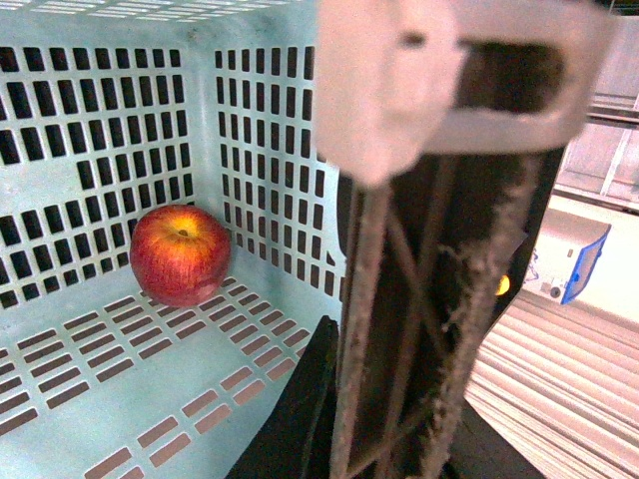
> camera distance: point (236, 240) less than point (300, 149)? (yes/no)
no
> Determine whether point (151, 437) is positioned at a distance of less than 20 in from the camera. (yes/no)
yes
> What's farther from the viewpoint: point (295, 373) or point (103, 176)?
point (103, 176)
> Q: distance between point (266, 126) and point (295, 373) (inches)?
9.1 in
